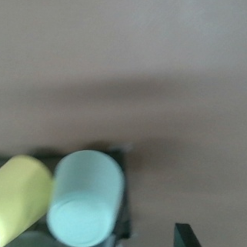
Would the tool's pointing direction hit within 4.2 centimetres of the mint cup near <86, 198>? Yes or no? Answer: Yes.
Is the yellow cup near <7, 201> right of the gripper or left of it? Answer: left
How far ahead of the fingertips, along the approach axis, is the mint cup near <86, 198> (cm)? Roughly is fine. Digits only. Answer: 11
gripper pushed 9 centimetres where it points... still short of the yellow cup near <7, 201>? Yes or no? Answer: Yes.
